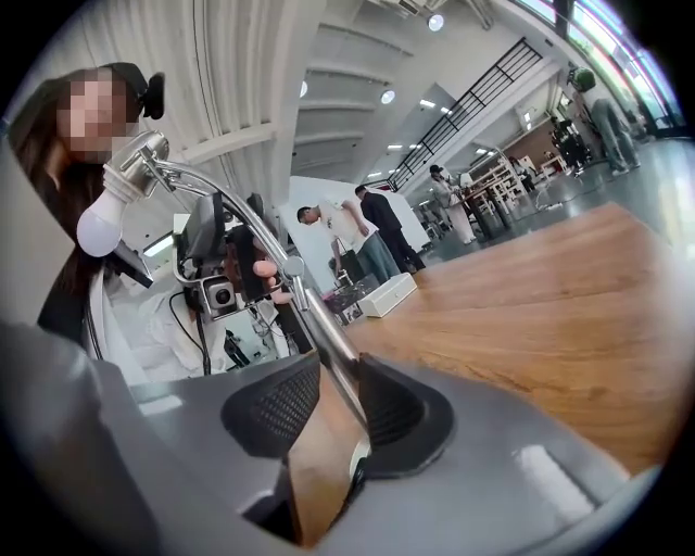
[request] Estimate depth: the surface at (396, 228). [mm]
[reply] 2163 millimeters
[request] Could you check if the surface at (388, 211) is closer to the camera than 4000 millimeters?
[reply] Yes
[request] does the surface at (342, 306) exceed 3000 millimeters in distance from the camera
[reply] No
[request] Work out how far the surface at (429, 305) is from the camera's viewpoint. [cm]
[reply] 49.7 centimeters
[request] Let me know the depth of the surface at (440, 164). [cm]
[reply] 462.6 centimeters
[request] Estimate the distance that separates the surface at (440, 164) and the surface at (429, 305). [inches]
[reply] 254.2 inches
